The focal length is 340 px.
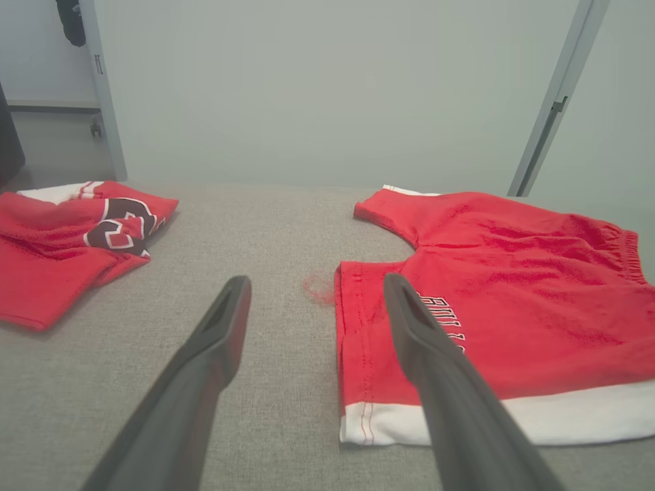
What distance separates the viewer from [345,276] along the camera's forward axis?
281 millimetres

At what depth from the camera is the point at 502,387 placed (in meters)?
0.218

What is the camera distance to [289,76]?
70.0 cm

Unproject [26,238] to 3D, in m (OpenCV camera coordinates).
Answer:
(-0.249, -0.006, 0.268)

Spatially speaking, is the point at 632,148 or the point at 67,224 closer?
the point at 67,224

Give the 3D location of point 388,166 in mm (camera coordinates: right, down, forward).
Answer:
(148, -191, 826)

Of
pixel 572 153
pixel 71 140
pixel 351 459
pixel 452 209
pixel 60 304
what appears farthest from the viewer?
pixel 71 140

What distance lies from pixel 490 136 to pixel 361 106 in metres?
0.322

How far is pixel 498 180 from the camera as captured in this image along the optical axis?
34.27 inches

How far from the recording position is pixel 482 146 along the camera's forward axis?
2.688ft

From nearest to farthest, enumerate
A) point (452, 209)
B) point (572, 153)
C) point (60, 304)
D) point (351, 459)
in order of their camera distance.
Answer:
1. point (351, 459)
2. point (60, 304)
3. point (452, 209)
4. point (572, 153)

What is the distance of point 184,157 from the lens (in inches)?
30.53

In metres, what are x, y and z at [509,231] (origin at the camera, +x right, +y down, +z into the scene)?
(0.203, -0.015, 0.380)

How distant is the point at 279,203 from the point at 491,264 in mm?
251

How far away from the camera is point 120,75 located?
26.27 inches

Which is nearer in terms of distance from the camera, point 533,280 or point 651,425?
point 651,425

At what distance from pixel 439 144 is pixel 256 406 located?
758 millimetres

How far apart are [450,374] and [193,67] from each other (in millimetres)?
778

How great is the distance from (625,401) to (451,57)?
2.313ft

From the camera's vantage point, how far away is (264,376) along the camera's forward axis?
21.6cm

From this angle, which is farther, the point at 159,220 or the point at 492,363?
the point at 159,220

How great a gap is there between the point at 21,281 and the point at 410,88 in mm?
741

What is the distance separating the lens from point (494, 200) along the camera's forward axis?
42.8 cm
